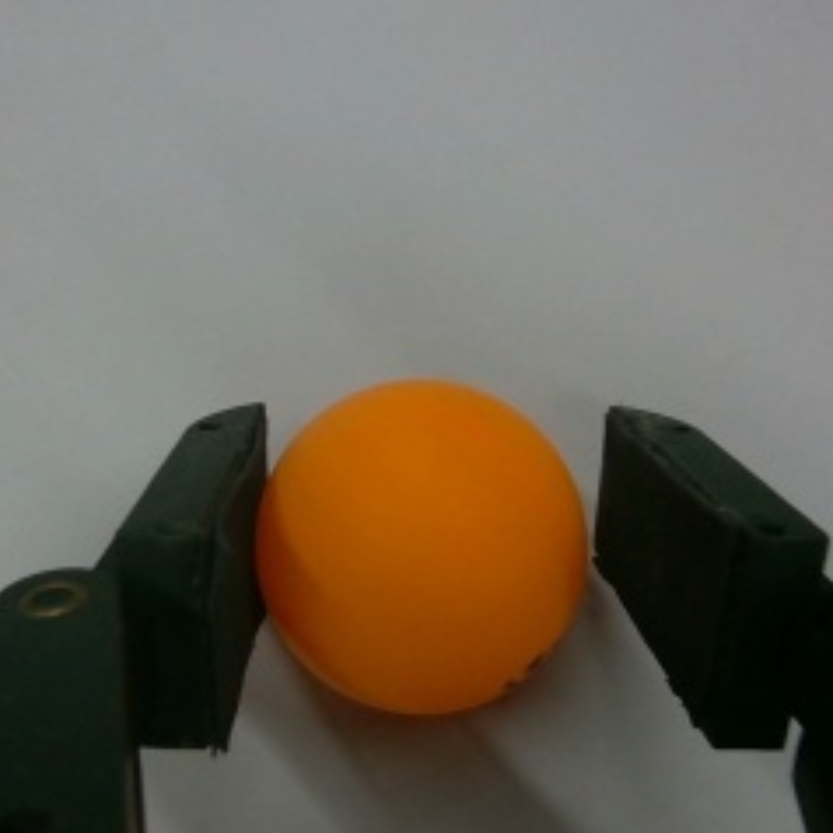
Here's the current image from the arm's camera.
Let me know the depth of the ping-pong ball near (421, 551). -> approx. 0.078 m
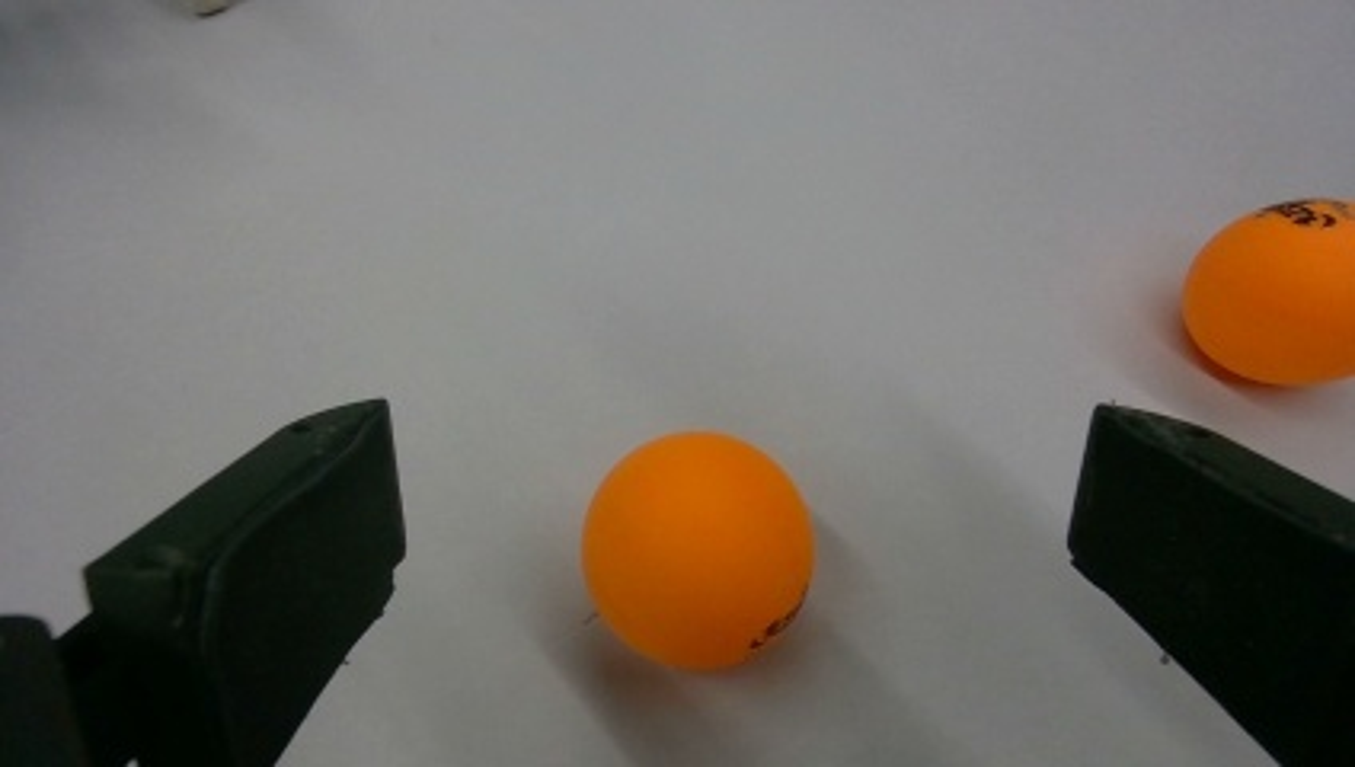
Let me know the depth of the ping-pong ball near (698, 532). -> approx. 0.105 m
